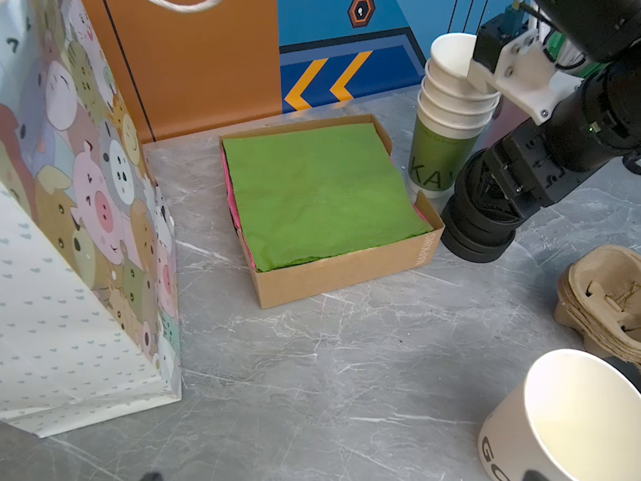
Question: Does dragging the cup rightward take it away from the middle of the image?
Answer: yes

Question: If each half of the frame held a separate inventory, which half's inventory, right or left, would contain the cup?
Answer: right

